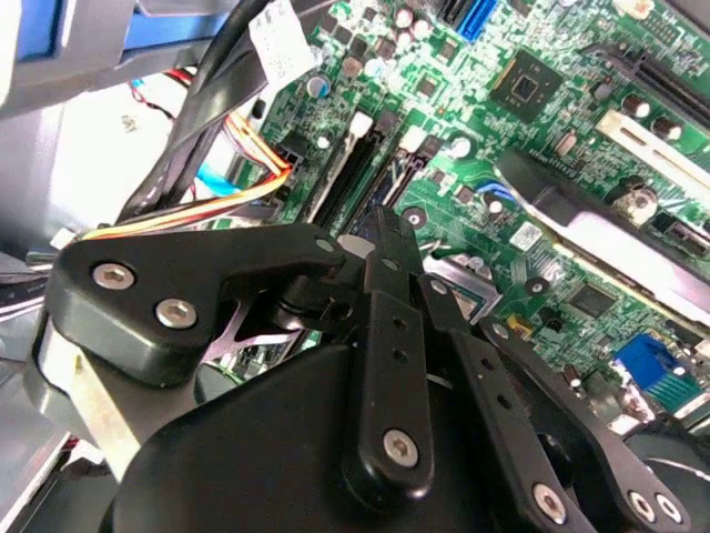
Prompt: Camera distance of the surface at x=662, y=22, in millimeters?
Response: Approximately 162 mm

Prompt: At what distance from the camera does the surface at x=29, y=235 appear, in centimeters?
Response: Approximately 23.9 cm

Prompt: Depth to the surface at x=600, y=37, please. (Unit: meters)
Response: Approximately 0.166 m

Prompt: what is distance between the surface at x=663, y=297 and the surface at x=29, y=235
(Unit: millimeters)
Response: Approximately 298 mm

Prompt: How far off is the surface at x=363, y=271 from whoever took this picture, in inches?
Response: Approximately 4.9 in

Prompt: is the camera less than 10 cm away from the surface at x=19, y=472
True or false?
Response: False

